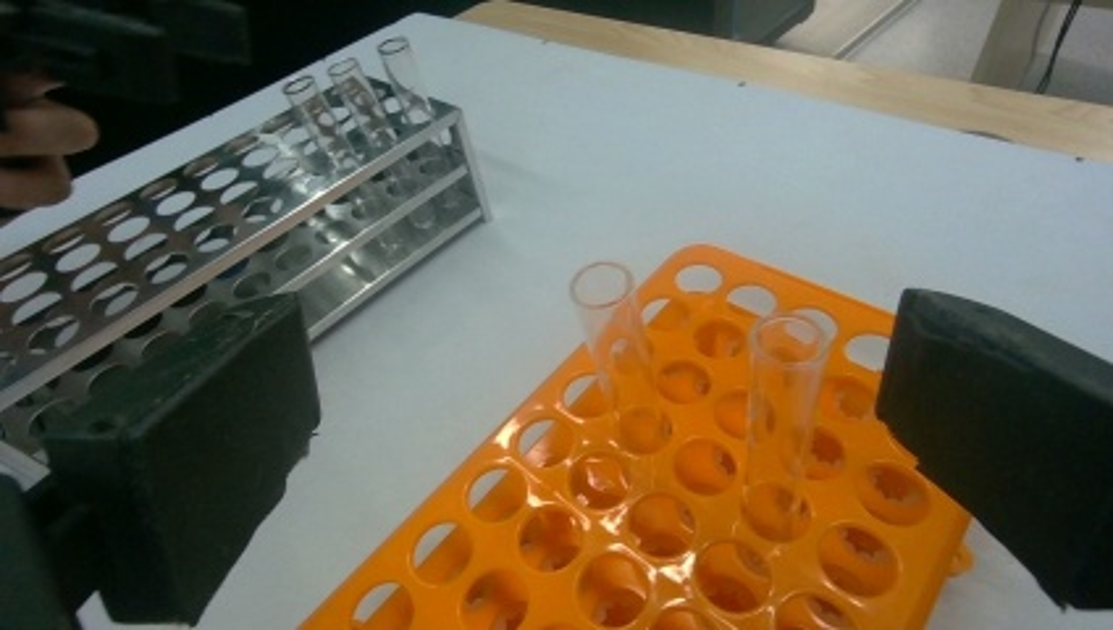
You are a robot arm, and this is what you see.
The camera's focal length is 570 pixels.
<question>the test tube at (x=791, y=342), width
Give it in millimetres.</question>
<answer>13 millimetres</answer>
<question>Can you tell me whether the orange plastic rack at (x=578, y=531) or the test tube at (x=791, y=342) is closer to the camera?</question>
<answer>the test tube</answer>
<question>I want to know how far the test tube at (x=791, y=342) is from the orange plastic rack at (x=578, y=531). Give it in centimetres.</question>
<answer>8.3 centimetres</answer>
